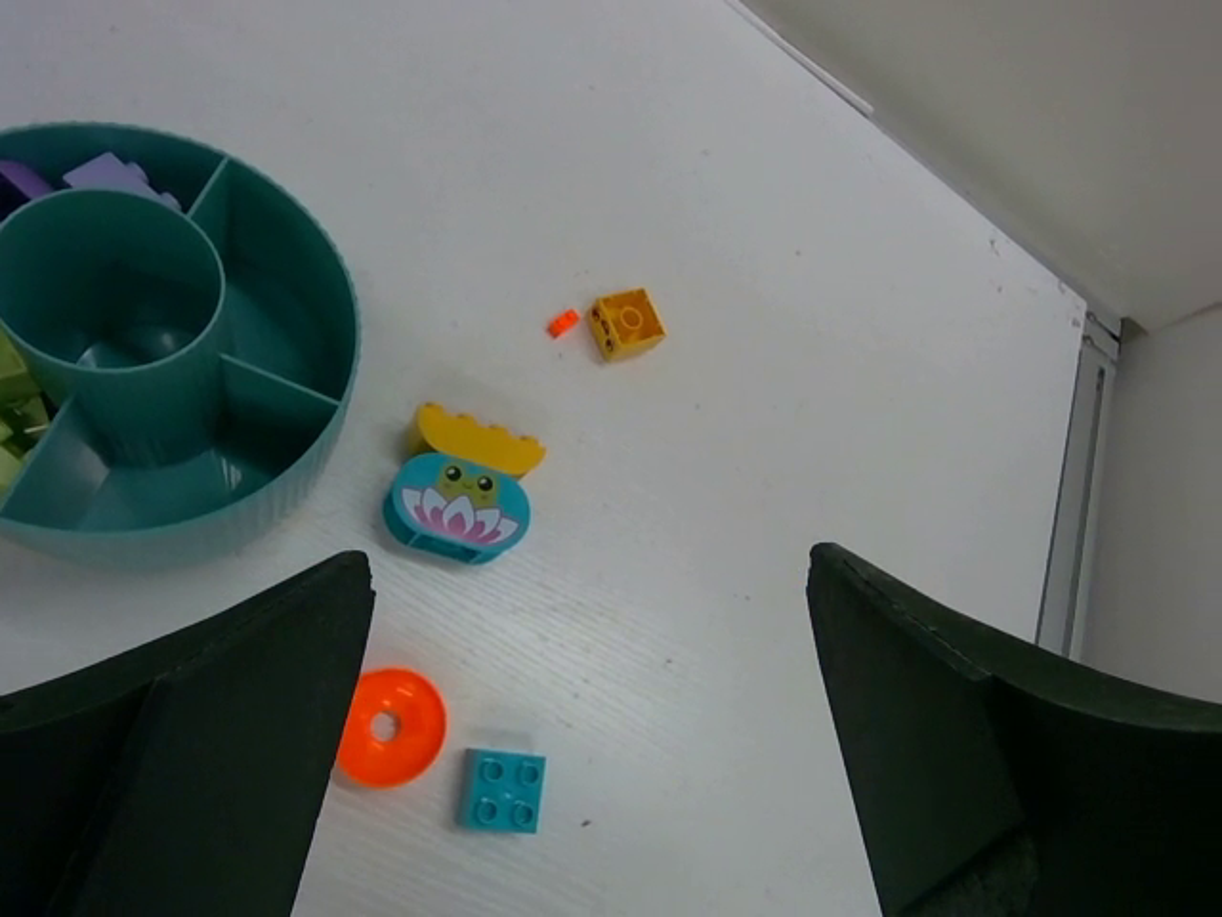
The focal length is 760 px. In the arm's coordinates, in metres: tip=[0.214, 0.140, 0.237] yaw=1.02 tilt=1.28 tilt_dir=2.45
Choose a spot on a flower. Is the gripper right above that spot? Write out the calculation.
Flower: at (455, 520)
Going straight down, the gripper lands at: (418, 670)
Error right in the picture ≈ 0.008 m
Error up in the picture ≈ 0.063 m
Picture right, in the arm's axes = (cos(yaw), sin(yaw)) = (cos(1.02), sin(1.02)) = (0.523, 0.852)
Picture up, in the arm's axes = (-sin(yaw), cos(yaw)) = (-0.852, 0.523)
Move = error right · picture right + error up · picture up = 0.008 · (0.523, 0.852) + 0.063 · (-0.852, 0.523) = (-0.049, 0.040) m
New position = tip + move = (0.214, 0.140) + (-0.049, 0.040) = (0.165, 0.180) m
Length of the move = √((-0.049)² + 0.040²) = 0.063 m
Lined up (within 0.02 m)? 0.063 ≥ 0.02, so no
